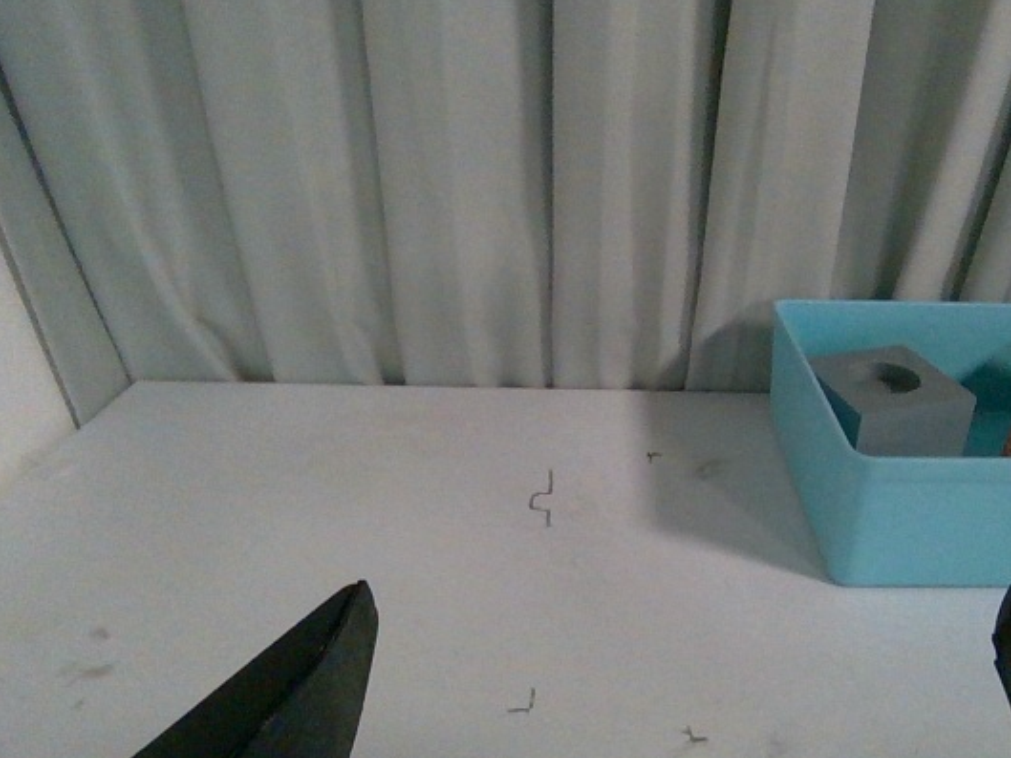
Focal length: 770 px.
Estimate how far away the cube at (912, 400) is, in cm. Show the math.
Actual size ≈ 9.6 cm
Opposite edges: (830, 400), (975, 400)
Size in the image = 975 − 830 = 145 px
Distance = focal length × actual size / size in the image = 770 × 9.6 / 145 = 51.0 cm
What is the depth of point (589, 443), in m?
0.618
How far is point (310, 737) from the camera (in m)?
0.082
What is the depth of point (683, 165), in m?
0.573
